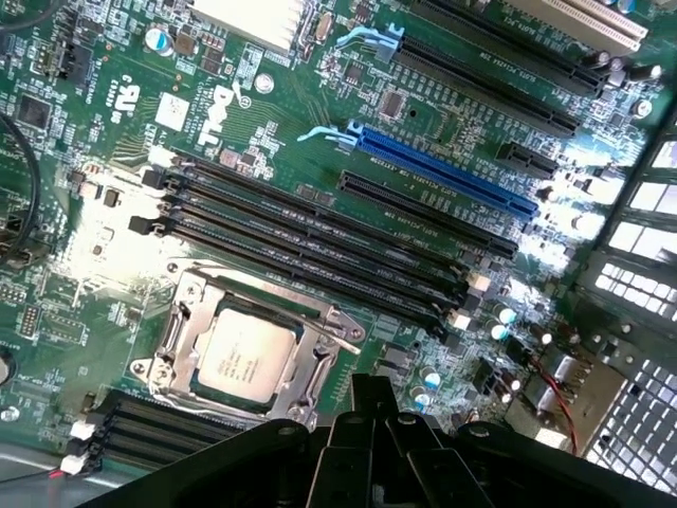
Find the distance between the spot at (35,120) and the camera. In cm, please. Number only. 17.5
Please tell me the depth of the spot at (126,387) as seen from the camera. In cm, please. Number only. 20.9
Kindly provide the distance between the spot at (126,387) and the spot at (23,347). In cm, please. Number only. 5.1
